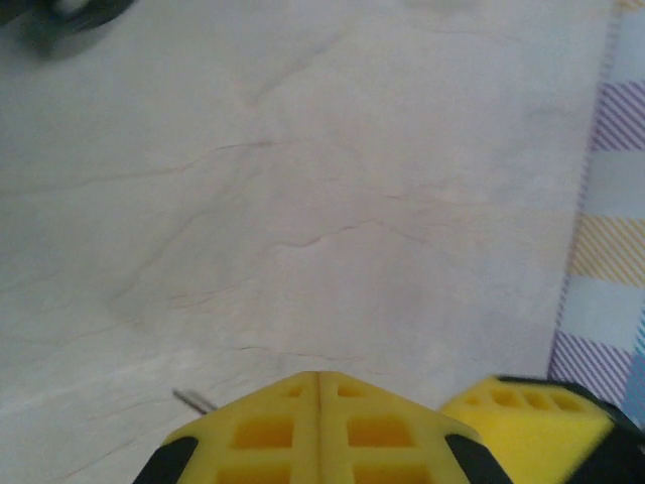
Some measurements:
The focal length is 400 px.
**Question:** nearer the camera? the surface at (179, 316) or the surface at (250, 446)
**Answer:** surface at (250, 446)

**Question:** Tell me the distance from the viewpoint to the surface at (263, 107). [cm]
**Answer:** 16.3

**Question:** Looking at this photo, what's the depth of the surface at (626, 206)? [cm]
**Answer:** 51.9

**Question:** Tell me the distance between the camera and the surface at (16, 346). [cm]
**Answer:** 12.0

